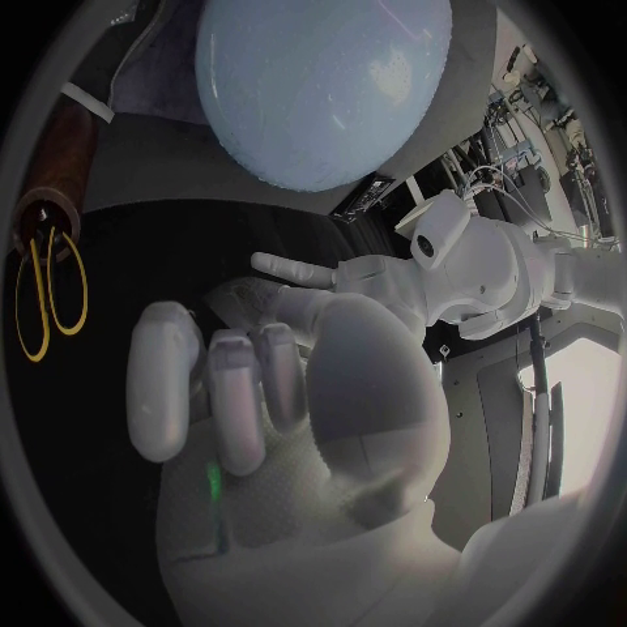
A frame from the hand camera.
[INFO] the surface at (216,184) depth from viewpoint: 25.0 centimetres
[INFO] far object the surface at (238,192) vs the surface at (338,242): the surface at (338,242)
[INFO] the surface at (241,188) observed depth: 28.9 centimetres
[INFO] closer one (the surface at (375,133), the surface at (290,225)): the surface at (375,133)
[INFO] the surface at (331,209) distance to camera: 52.4 centimetres
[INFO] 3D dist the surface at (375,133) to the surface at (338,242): 127.2 centimetres
